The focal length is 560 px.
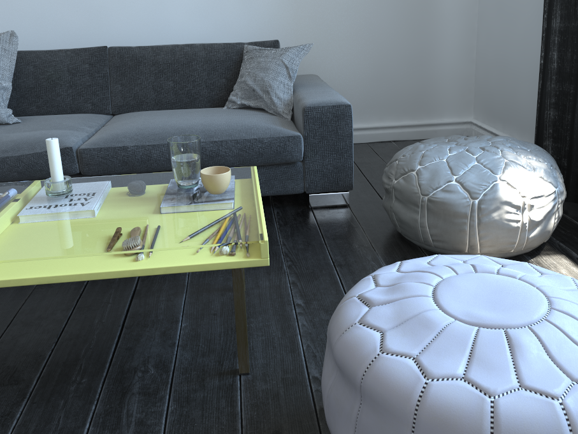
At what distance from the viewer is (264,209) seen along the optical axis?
2606 millimetres

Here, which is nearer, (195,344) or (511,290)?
(511,290)

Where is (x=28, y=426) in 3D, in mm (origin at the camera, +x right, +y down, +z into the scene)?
(-601, 478, 1367)

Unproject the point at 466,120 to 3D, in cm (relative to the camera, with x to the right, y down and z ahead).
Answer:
(118, -63, 367)

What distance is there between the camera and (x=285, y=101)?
274 centimetres

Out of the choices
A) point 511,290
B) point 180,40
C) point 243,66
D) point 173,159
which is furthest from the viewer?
point 180,40

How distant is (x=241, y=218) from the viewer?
36.6 ft

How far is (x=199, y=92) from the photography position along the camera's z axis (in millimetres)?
3009

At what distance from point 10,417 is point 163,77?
2.00 meters

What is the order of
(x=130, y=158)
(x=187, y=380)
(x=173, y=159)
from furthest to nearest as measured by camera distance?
(x=130, y=158) > (x=173, y=159) > (x=187, y=380)

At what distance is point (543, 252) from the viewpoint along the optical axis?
2.08 metres

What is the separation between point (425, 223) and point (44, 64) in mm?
2179

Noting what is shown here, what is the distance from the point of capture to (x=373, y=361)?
0.97 m

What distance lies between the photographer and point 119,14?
3237 mm

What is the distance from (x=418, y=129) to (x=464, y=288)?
8.92ft

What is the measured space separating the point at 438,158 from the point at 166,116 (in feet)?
4.58

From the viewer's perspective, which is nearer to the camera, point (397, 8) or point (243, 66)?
point (243, 66)

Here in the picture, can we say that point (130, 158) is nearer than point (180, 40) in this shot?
Yes

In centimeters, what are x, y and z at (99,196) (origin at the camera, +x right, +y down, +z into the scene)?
(-352, -38, 1048)

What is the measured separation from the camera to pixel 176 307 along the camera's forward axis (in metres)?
1.83

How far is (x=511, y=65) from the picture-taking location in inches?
122

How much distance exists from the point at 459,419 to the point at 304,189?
1.74m

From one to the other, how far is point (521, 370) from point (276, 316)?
0.94m
